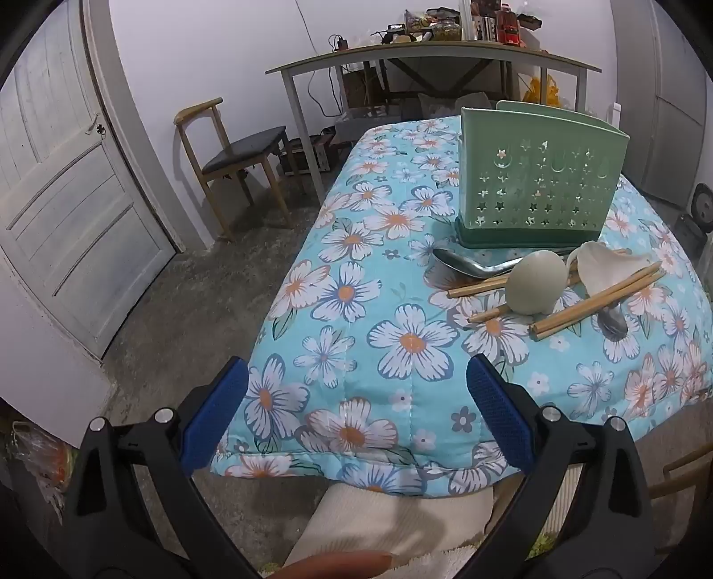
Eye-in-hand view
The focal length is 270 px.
> Tell me the distance from the viewpoint to the metal spoon at [464, 265]. In mm, please. Roughly is fine.
223 mm
> The spot at pixel [128, 210] is how far from the camera, in mm? Roughly is fine.
985 mm
> What distance is the ladle at [537, 281] from the camera at, in mm? Roughly is fine.
173 mm
> From where this photo was taken, how far away is the wooden chair at [232, 161], in mm? Roughly is fine.
966 mm
> How far is the ladle at [537, 281] away from the metal spoon at [464, 265], in mm? Roughly is fine.
67 mm
> Not the pixel distance, the real one: how far is the wooden chair at [232, 161] from the spot at pixel [152, 308], in mm? Roughly is fine.
794 mm
> For this image, determine the depth of the spot at pixel [567, 194]. In mm, please. Roughly is fine.
198 mm
> What is the direct line distance between the spot at pixel [128, 210] and the spot at pixel [313, 54], in mm? Roughly is fine.
1883 mm
